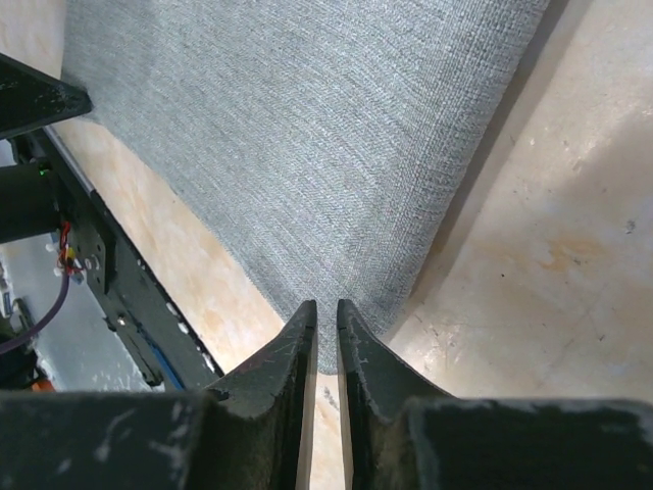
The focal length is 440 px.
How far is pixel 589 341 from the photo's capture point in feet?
0.373

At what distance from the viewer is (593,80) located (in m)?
0.097

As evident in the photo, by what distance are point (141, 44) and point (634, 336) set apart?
238mm

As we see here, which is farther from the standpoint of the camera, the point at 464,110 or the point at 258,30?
the point at 258,30

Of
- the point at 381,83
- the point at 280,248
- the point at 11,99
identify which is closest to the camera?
the point at 381,83

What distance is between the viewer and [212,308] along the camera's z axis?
10.50 inches

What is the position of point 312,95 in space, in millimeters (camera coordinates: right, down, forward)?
(-5, -51, 152)

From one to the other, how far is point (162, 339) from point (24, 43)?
275 mm

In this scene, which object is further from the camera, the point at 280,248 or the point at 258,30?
the point at 280,248

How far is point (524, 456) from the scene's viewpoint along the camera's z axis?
0.030 m

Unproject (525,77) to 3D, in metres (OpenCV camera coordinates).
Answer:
(0.049, -0.041, 0.107)

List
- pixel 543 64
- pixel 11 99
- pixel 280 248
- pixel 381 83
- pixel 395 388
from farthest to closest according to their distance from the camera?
pixel 11 99, pixel 280 248, pixel 381 83, pixel 543 64, pixel 395 388

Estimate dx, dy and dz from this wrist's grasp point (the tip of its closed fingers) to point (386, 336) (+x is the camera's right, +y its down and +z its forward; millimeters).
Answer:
(22, 13, 19)

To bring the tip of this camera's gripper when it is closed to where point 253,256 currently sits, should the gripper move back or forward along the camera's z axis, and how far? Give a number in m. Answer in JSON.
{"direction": "forward", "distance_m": 0.050}

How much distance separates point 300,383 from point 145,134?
0.191 m

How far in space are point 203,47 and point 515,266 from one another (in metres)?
0.154

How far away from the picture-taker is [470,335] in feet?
0.459

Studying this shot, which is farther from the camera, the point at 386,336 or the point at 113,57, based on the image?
the point at 113,57

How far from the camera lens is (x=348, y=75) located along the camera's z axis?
0.458 feet

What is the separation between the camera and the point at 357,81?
0.138m

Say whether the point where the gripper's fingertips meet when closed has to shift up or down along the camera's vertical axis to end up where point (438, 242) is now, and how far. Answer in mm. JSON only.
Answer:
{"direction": "up", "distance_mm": 22}

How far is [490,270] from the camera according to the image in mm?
129

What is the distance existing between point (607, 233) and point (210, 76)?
0.161m

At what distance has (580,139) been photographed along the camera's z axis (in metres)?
0.102

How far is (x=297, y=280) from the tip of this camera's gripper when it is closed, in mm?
35

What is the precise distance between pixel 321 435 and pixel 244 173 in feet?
0.442

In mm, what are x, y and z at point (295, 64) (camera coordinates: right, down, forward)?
(-11, -63, 155)
